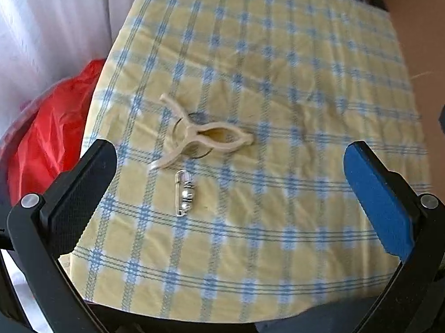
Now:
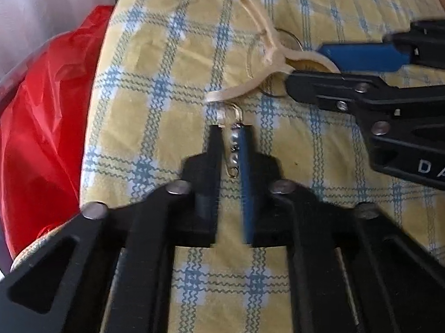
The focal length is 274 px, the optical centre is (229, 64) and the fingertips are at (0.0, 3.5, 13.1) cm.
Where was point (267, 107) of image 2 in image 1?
[190, 168]
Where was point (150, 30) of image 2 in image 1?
[117, 108]
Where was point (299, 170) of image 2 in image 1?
[208, 211]
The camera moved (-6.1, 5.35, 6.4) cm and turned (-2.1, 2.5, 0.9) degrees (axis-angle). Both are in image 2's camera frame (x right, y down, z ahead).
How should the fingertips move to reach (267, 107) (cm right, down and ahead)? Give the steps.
Match in image 1: (190, 168)
Lens distortion: small
With the camera's turn undone = (190, 168) rotated by (2.1, -2.5, -0.9) degrees = (180, 158)
Disparity in x = 180 - 267 = -87 px
Pixels from centre = 180 - 229 = -49 px
Depth = (focal length * move right - pixels from centre * move ahead) / disparity = (274 * (-6.1) - (-49) * 6.4) / (-87) = (-1671.4 - (-313.6)) / (-87) = -1357.8 / (-87) = 15.6 cm
Right of the camera = (x - centre x) * depth / focal length = (267 - 229) * 15.6 / 274 = 2.2 cm
Down from the camera = (y - centre y) * depth / focal length = (107 - 64) * 15.6 / 274 = 2.4 cm
Offset = (right, down, depth) - fingertips = (2.2, 2.4, 15.6) - (0.0, 3.5, 13.1) = (2.2, -1.1, 2.5) cm
Between the fingers? no
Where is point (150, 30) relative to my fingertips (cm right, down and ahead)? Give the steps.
Match in image 1: (117, 108)
Lens distortion: too large to triangulate
Depth by eye ≈ 16.3 cm
Right of the camera ≈ -4.9 cm
Down from the camera ≈ -2.1 cm
Offset = (right, down, depth) - fingertips = (-4.9, -2.1, 16.3) - (0.0, 3.5, 13.1) = (-4.9, -5.6, 3.2) cm
Between the fingers? no
